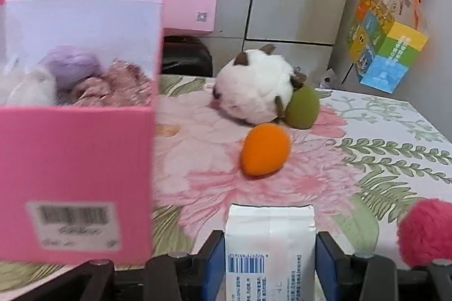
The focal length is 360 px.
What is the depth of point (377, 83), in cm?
88.9
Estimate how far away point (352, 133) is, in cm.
40.4
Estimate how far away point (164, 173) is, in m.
0.281
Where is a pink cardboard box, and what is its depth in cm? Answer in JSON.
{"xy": [11, 183], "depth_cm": 14.2}
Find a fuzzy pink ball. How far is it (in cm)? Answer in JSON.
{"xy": [435, 228], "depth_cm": 18.2}
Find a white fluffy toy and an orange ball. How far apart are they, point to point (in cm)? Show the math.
White fluffy toy: at (253, 88), depth ≈ 34.0 cm
Orange ball: at (267, 144), depth ≈ 29.3 cm
Gap in the image plane ≈ 5.7 cm
Depth gap = 34.0 − 29.3 = 4.7 cm
Straight-line distance = √(gap in the image plane² + depth gap²) = √(5.7² + 4.7²) = 7.4 cm
